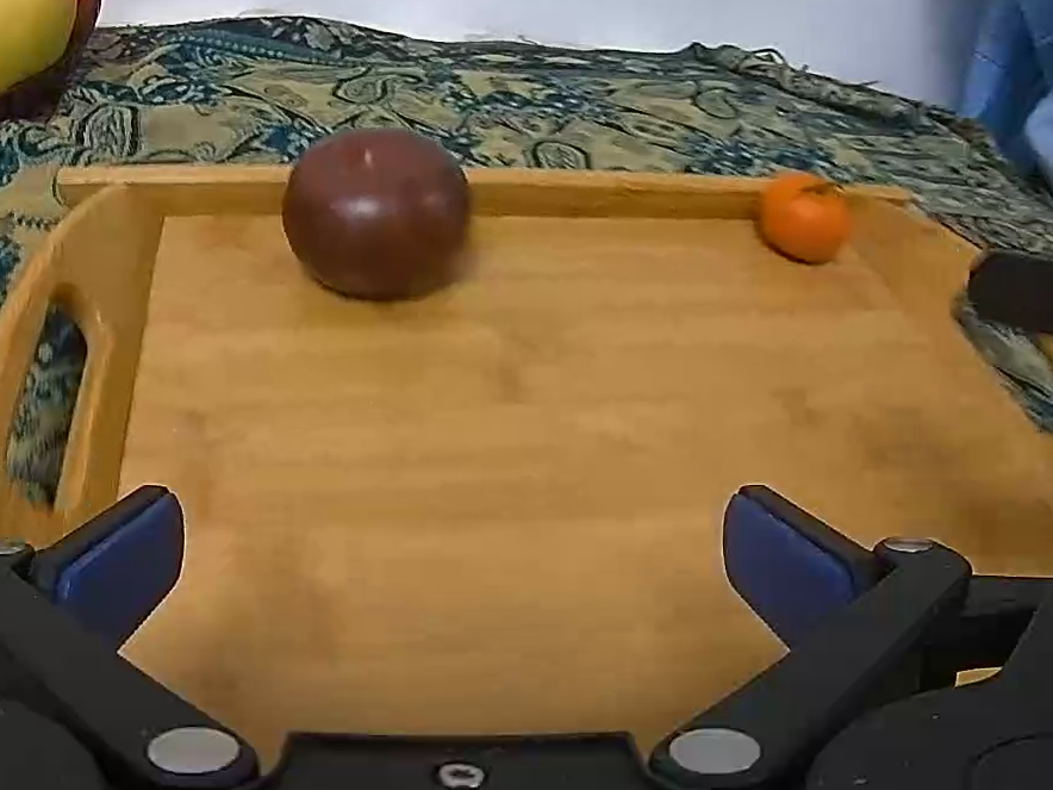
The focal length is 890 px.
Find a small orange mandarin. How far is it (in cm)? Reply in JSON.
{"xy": [804, 216], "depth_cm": 34.4}
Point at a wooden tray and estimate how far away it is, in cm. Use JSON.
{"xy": [524, 434], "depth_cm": 26.1}
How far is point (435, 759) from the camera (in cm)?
6.1
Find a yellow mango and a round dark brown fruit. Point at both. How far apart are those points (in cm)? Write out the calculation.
Yellow mango: pixel (6, 17), depth ≈ 38.1 cm
Round dark brown fruit: pixel (375, 210), depth ≈ 28.7 cm
Gap across the image ≈ 22.0 cm
Depth gap = 38.1 - 28.7 = 9.4 cm
Distance = √(gap across the image² + depth gap²) = √(22.0² + 9.4²) = 23.9 cm
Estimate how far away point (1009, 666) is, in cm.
6.4
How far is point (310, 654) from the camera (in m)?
0.193
